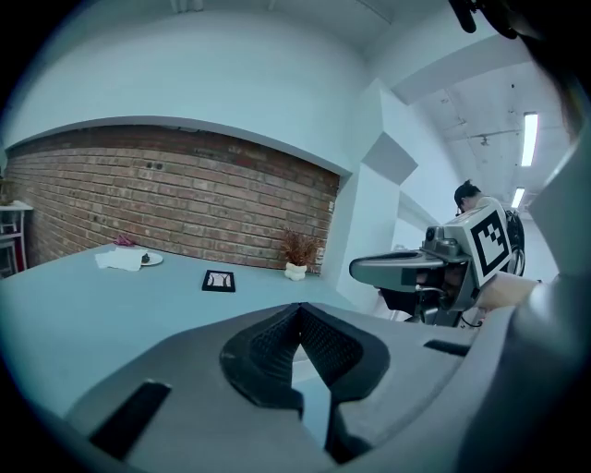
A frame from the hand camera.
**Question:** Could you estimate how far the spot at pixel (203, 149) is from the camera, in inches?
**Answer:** approx. 23.3 inches

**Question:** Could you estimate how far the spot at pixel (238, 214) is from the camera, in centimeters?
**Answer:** approx. 70.5 centimeters

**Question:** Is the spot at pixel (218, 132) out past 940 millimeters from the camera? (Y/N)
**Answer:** N

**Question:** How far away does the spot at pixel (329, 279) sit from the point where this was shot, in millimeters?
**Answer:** approx. 822 millimeters

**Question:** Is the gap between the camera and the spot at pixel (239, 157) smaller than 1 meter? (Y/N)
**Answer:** Y

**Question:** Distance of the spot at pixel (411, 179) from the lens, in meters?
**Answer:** approx. 0.965 meters

